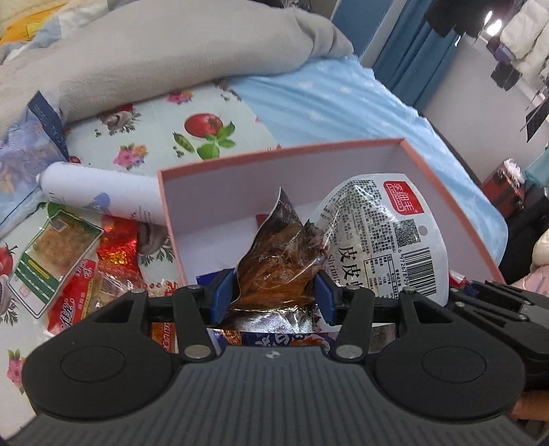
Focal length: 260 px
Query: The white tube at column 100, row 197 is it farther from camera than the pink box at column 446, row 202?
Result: No.
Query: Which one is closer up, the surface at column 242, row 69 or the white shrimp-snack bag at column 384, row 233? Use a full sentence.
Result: Of the surface at column 242, row 69 and the white shrimp-snack bag at column 384, row 233, the lower depth value goes to the white shrimp-snack bag at column 384, row 233.
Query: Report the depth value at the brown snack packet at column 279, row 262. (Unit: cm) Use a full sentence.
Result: In this image, the depth of the brown snack packet at column 279, row 262 is roughly 14.4 cm.
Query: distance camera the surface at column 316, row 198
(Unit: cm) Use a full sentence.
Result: The estimated depth of the surface at column 316, row 198 from the camera is 36.4 cm.
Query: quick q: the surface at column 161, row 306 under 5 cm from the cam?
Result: No.
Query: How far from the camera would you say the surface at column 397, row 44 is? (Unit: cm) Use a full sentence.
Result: The estimated depth of the surface at column 397, row 44 from the camera is 167.2 cm.
